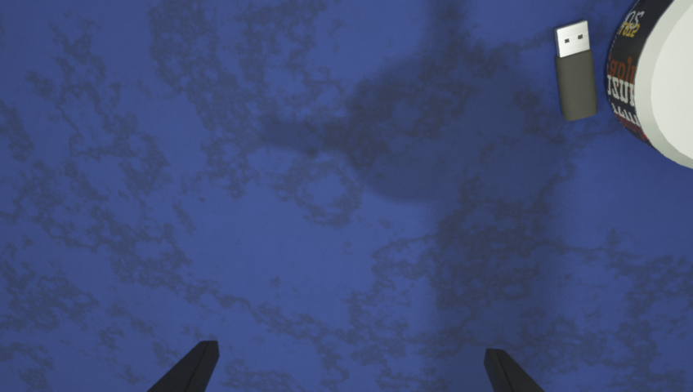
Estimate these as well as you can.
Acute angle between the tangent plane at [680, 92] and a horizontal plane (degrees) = 0
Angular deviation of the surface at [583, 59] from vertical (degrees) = 89
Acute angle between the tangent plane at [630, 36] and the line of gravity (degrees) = 0
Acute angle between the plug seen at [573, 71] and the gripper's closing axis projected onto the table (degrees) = 71
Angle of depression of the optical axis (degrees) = 64
